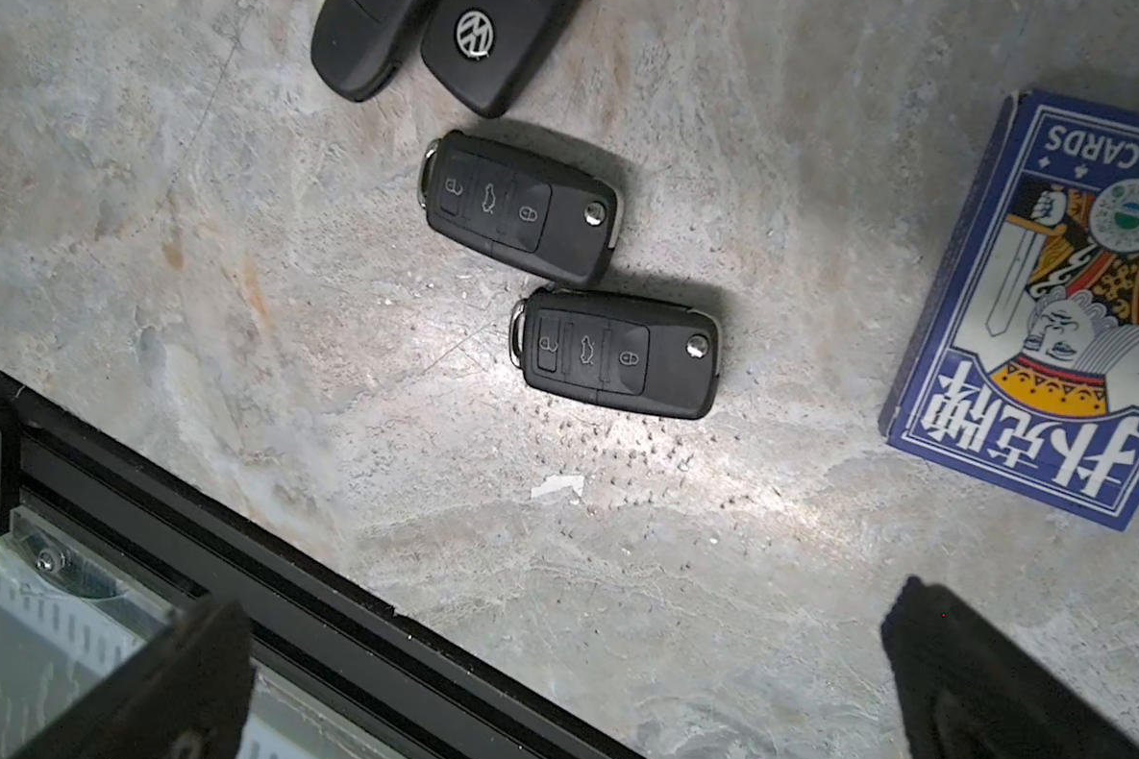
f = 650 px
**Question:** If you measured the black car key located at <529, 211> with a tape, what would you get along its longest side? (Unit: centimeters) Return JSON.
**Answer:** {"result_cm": 6.9}

